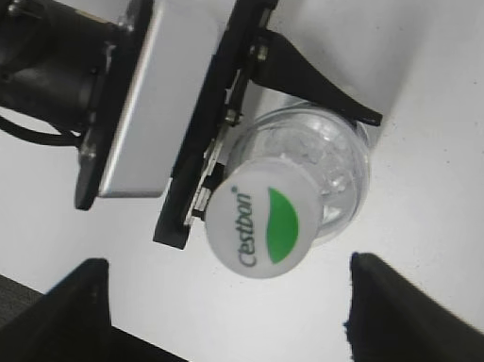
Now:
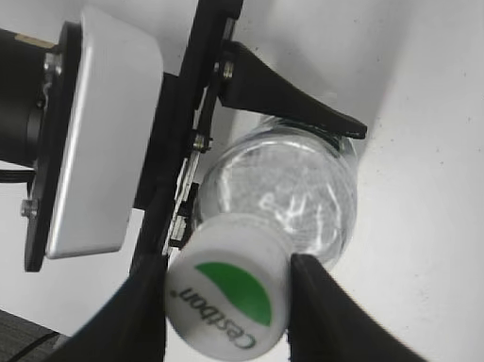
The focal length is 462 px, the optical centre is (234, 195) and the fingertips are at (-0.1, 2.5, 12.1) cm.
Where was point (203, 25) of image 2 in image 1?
[242, 14]
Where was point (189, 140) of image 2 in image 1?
[222, 114]
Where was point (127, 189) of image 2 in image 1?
[177, 138]
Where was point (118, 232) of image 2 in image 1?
[161, 178]
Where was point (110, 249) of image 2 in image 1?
[153, 194]
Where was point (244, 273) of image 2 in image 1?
[282, 197]
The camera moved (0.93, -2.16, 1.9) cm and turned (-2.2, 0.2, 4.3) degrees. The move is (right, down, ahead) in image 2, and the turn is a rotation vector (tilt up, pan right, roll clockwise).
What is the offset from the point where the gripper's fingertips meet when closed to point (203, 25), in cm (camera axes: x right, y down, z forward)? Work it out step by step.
Same point in image 1: (242, 14)
Lens distortion: small
With the camera's turn undone = (242, 14) rotated by (2.2, -0.2, -4.3) degrees = (226, -7)
Shift in y = -7 - 25 = -32 px
Pixels from centre = -7 - 195 = -202 px
Depth = (focal length × move down - pixels from centre × move ahead) / shift = (462 × (-2.16) - (-202) × 1.9) / (-32) = (-997.92 - (-383.8)) / (-32) = -614.12 / (-32) = 19.2 cm
Right of the camera = (x - centre x) × depth / focal length = (203 - 234) × 19.2 / 462 = -1.3 cm
Down from the camera = (y - centre y) × depth / focal length = (25 - 195) × 19.2 / 462 = -7.1 cm
From the fingertips = (right, down, depth) - fingertips = (-1.3, -7.1, 19.2) - (-0.1, 2.5, 12.1) = (-1.2, -9.6, 7.1) cm
Would closing now pinch that exact spot? no
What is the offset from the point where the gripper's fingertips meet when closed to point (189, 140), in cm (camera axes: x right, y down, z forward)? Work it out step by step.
Same point in image 1: (222, 114)
Lens distortion: small
With the camera's turn undone = (222, 114) rotated by (2.2, -0.2, -4.3) degrees = (214, 97)
Shift in y = 97 - 140 = -43 px
Pixels from centre = 97 - 195 = -98 px
Depth = (focal length × move down - pixels from centre × move ahead) / shift = (462 × (-2.16) - (-98) × 1.9) / (-43) = (-997.92 - (-186.2)) / (-43) = -811.72 / (-43) = 18.9 cm
Right of the camera = (x - centre x) × depth / focal length = (189 - 234) × 18.9 / 462 = -1.8 cm
Down from the camera = (y - centre y) × depth / focal length = (140 - 195) × 18.9 / 462 = -2.2 cm
From the fingertips = (right, down, depth) - fingertips = (-1.8, -2.2, 18.9) - (-0.1, 2.5, 12.1) = (-1.7, -4.7, 6.8) cm
Would closing now pinch that exact spot? no
